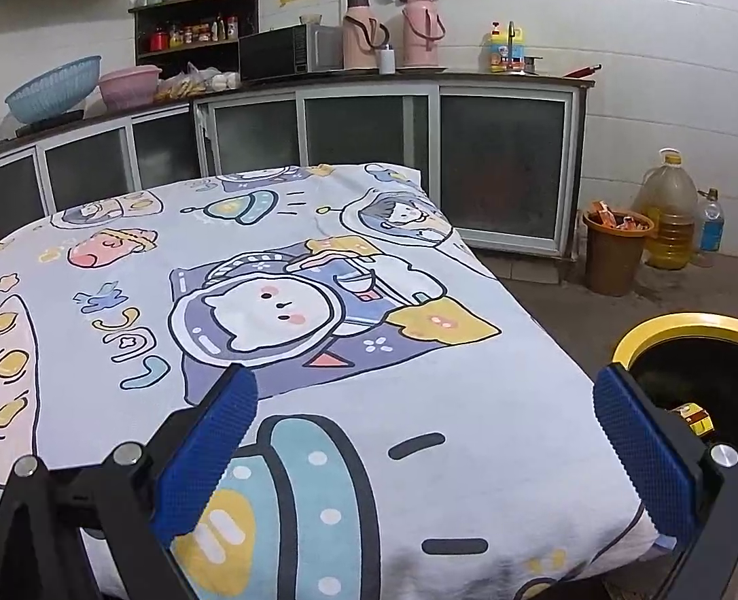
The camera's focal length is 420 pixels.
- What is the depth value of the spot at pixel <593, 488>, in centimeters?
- Looks like 18.0 centimeters.
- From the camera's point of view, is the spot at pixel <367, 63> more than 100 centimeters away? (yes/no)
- yes
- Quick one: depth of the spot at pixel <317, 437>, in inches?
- Depth: 9.1 inches.
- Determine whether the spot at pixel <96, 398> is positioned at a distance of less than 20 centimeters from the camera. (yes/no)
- no
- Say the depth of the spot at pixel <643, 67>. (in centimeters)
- Depth: 129.7 centimeters.
